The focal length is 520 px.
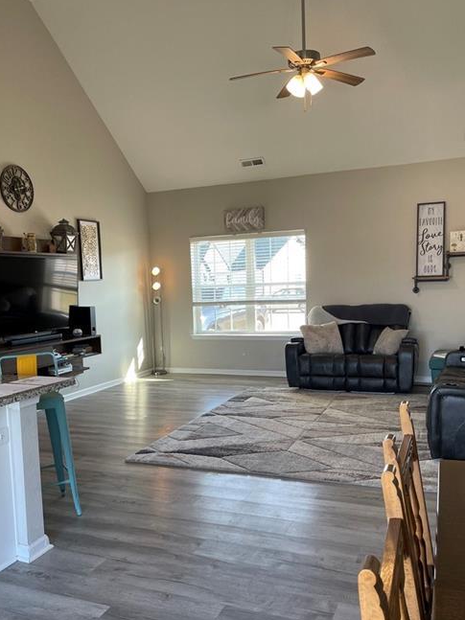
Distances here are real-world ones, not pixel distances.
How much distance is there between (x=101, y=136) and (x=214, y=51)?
2.11 meters

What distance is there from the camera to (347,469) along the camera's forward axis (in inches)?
149

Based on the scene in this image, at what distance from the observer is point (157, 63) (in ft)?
20.0

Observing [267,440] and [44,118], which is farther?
[44,118]

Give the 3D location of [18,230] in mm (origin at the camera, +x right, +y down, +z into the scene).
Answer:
(-2314, -858, 5596)

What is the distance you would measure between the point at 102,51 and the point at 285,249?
351 cm

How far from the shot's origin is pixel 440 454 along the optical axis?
3852 mm

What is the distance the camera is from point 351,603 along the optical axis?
221 centimetres

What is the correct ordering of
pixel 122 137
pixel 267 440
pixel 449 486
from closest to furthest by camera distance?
pixel 449 486
pixel 267 440
pixel 122 137

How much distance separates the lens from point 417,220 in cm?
697

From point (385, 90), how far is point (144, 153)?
3.40 metres

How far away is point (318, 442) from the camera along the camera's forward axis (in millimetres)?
4443

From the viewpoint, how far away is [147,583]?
2.40 meters

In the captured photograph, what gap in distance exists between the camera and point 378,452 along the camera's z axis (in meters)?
4.13

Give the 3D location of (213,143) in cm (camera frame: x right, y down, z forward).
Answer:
(-26, -226, 716)

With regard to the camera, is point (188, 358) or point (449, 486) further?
point (188, 358)

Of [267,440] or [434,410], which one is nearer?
[434,410]

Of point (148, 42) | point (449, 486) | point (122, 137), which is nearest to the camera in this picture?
point (449, 486)

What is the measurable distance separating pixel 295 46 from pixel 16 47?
296 cm

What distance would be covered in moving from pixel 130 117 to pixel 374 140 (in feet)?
10.5

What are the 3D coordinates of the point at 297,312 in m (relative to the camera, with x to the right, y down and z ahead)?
(0.96, 0.05, 7.72)

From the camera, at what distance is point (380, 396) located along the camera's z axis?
619cm

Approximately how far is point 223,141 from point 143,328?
10.0 ft
